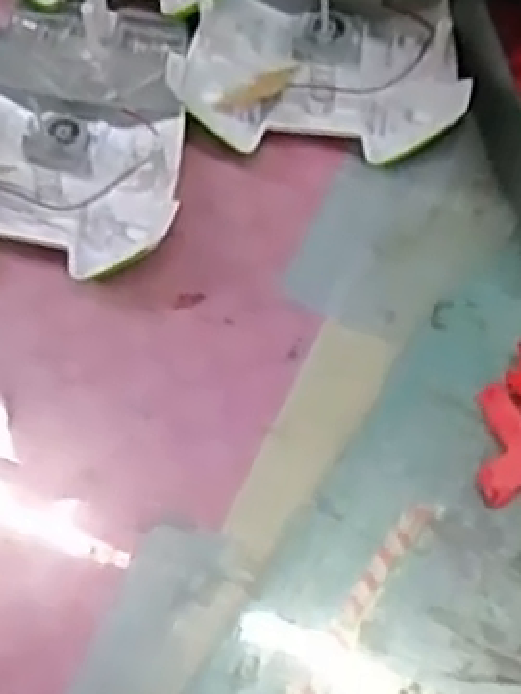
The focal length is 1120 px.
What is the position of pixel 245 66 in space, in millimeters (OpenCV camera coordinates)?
(-5, -102, 417)

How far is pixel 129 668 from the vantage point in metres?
0.342

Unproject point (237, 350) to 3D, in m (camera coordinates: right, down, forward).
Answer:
(-0.008, 0.002, 0.378)

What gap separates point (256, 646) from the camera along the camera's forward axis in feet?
1.122

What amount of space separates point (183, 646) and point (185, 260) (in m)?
0.134

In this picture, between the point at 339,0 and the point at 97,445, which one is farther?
the point at 339,0

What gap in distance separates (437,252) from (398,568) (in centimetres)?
11.1

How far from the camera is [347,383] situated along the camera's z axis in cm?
37.1

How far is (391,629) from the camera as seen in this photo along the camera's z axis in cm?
34.2

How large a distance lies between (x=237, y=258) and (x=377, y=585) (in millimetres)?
124

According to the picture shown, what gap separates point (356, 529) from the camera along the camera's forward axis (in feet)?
1.160

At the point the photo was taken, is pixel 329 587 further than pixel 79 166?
No

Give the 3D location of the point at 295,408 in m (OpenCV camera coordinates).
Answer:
(0.012, 0.021, 0.370)

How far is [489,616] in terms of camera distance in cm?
34.1

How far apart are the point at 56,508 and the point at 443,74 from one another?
7.78 inches

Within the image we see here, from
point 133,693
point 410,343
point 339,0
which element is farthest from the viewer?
point 339,0

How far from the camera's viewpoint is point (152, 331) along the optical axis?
38.4 centimetres

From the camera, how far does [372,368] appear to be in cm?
37.3

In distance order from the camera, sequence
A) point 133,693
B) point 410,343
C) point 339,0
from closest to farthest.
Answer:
1. point 133,693
2. point 410,343
3. point 339,0

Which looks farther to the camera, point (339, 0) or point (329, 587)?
point (339, 0)

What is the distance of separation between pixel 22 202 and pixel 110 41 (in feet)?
0.230

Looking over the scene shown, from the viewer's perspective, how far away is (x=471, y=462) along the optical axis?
359 millimetres

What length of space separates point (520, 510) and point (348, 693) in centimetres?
7.9
